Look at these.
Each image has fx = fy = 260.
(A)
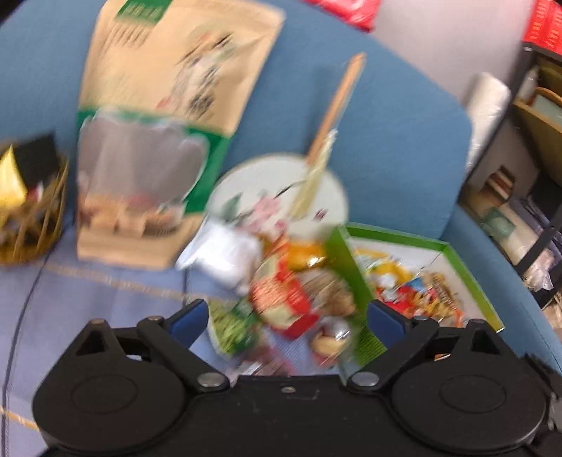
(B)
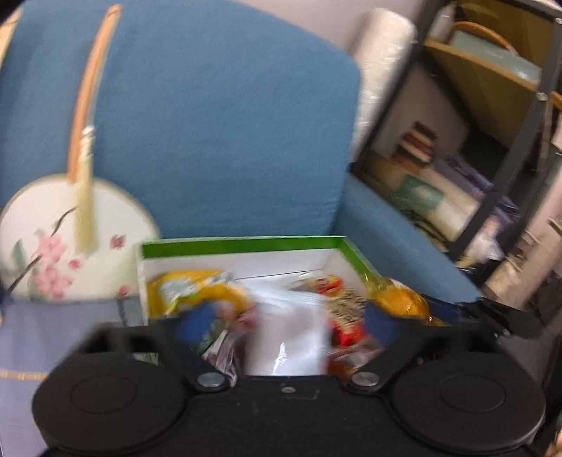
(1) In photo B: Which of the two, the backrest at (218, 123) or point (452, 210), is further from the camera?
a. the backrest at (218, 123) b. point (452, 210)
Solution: b
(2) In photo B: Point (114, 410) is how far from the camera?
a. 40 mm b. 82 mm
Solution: a
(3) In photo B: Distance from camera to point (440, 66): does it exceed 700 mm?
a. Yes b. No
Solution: b
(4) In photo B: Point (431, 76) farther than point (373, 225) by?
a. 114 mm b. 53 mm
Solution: a
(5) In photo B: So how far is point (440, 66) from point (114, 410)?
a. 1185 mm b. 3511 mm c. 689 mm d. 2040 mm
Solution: c
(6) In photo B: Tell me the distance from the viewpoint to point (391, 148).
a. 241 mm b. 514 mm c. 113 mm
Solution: b
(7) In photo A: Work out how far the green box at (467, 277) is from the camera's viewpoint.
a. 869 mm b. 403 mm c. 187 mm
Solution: b
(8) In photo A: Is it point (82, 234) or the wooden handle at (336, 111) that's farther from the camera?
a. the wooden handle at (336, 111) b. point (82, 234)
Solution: a
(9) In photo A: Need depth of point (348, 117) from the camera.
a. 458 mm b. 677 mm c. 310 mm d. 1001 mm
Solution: c
